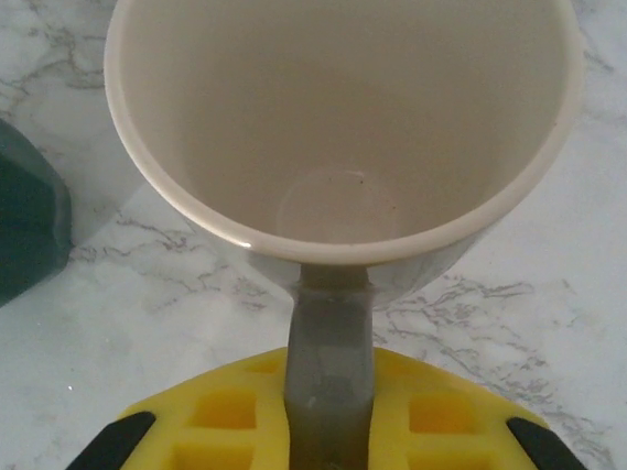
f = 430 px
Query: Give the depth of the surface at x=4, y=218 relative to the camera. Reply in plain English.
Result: The distance between the lens and the surface at x=4, y=218 is 0.132 m.
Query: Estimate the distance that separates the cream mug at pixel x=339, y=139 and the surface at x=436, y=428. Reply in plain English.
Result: distance from the cream mug at pixel x=339, y=139 to the surface at x=436, y=428 is roughly 0.094 m
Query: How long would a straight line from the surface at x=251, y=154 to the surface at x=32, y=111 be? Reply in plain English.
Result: Straight-line distance, the surface at x=251, y=154 to the surface at x=32, y=111: 0.129 m.
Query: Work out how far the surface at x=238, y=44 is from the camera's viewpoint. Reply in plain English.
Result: From the viewpoint of this photo, the surface at x=238, y=44 is 0.102 m away.
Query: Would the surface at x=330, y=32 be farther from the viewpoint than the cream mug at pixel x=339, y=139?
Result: No
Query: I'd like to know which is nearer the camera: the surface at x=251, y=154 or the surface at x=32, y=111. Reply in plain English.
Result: Of the surface at x=32, y=111 and the surface at x=251, y=154, the one nearer the lens is the surface at x=251, y=154.
